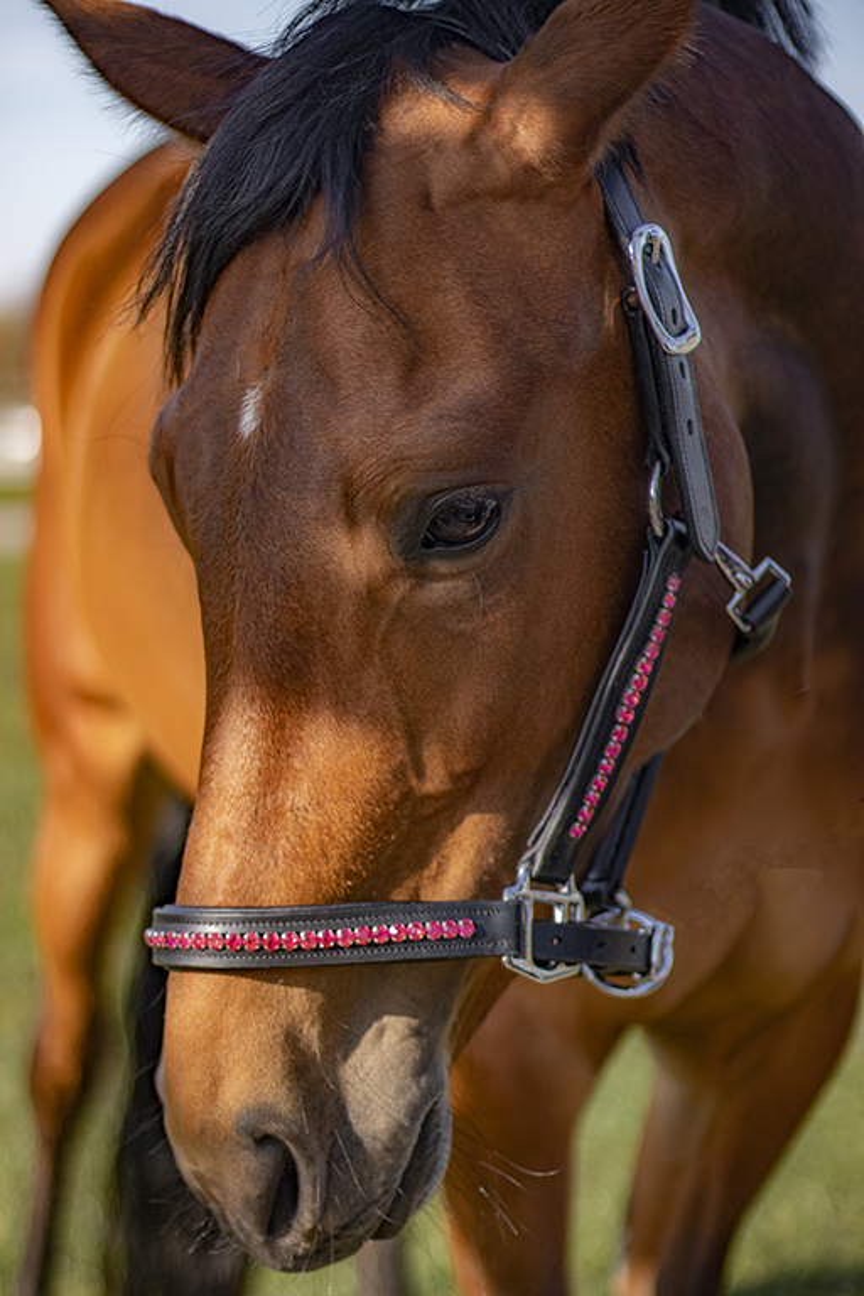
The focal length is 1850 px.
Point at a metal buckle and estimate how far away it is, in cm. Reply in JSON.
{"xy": [637, 260], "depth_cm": 84.2}
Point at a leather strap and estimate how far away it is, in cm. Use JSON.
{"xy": [383, 937], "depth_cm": 82.6}
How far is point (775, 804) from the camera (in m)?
1.057
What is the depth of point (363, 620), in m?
0.807
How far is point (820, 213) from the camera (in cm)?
97.3
